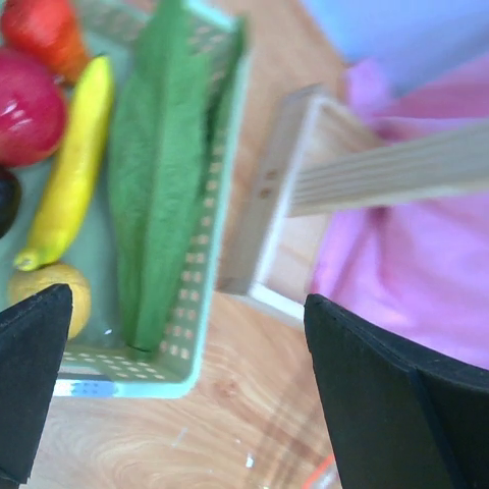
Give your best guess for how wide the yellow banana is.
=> It's about 1.3 in across.
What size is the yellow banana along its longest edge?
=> 6.2 in, roughly.
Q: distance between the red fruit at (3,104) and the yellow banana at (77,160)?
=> It comes to 2.5 in.
